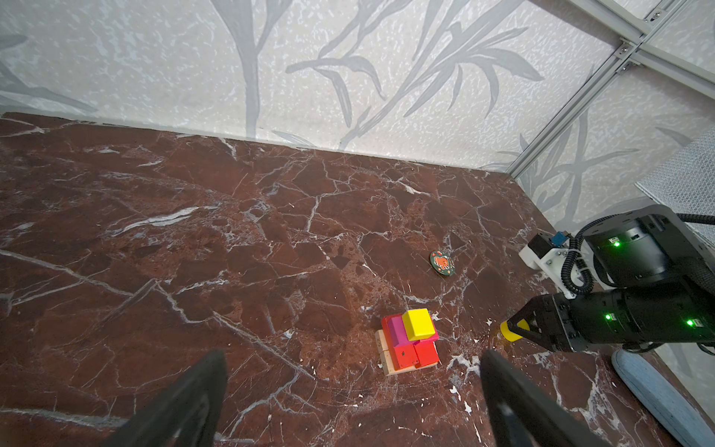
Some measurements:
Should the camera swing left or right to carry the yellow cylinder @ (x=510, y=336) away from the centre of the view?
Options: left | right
left

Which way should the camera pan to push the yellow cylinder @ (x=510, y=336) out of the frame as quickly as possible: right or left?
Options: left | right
left

